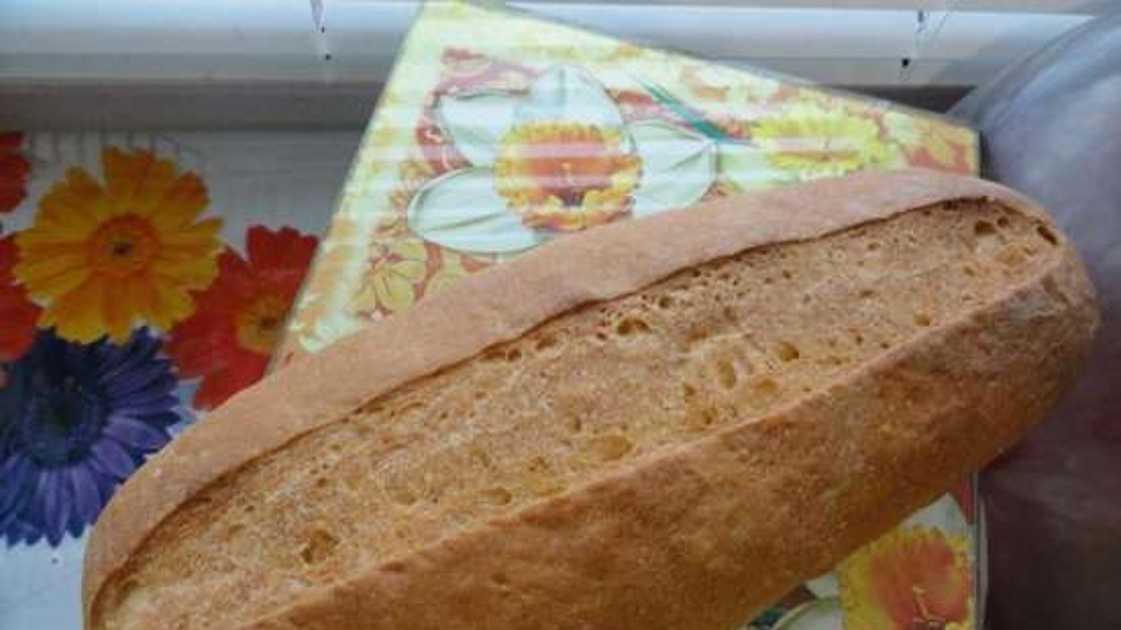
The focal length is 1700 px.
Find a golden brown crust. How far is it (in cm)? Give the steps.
Pixel: (524, 310)
Edges: (92, 539), (1079, 278)
Span in the image = sqrt((1079 - 92)^2 + (539 - 278)^2) = 1021 px
Physical span: about 27.0 cm
Distance from the camera = focal length * physical span / span in the image = 1700 * 27.0 / 1021 = 45.0 cm
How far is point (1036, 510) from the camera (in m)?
0.520
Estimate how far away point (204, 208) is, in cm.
56.1
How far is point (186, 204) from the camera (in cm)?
56.0
